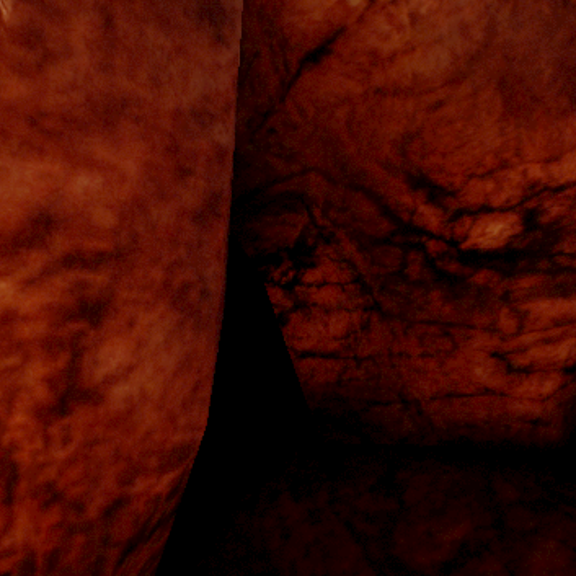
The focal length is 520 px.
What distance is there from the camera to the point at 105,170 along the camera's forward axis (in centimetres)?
284

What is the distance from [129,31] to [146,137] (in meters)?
0.61

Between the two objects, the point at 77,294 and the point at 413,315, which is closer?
the point at 77,294

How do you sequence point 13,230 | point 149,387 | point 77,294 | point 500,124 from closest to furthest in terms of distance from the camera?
point 13,230 → point 77,294 → point 149,387 → point 500,124

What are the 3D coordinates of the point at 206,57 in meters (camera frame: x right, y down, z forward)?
(-0.57, -1.59, 3.47)

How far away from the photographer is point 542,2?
18.6 ft

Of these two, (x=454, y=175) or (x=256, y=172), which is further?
(x=256, y=172)

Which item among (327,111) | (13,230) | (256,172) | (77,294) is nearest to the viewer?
(13,230)

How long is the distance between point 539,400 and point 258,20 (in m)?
6.02

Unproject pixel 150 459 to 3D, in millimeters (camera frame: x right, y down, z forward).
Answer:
(-953, 1166, 3634)

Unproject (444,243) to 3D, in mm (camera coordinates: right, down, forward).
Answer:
(1890, -560, 6469)

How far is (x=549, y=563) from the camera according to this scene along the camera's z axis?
553cm

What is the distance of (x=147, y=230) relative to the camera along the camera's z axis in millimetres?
3187

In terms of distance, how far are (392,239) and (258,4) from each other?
334 cm

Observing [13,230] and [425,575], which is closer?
[13,230]

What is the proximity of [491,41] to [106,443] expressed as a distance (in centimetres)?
537

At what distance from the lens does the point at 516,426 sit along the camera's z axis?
7.45m

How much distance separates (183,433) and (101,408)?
874 mm

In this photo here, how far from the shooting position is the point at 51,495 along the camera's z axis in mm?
3000

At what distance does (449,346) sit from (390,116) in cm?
318

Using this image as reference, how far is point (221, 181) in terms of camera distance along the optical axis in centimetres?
381

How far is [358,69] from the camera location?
5748 mm

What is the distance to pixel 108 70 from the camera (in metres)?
2.81
